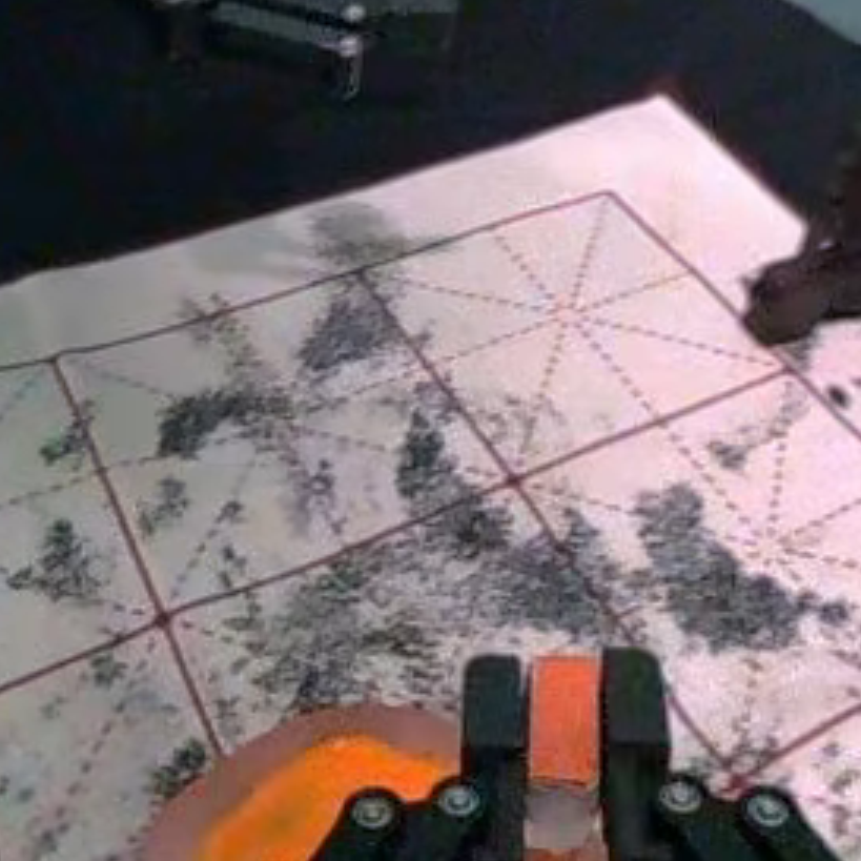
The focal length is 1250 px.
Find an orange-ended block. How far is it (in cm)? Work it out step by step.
Position in the image: (566, 679)
Edges: (564, 657), (564, 783)
Apparent size = 783 - 657 = 126 px
Actual size ≈ 1.6 cm
Depth = focal length × actual size / apparent size = 1250 × 1.6 / 126 = 15.9 cm
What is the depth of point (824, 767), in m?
0.278
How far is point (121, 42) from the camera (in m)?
0.493
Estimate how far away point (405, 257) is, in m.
0.407
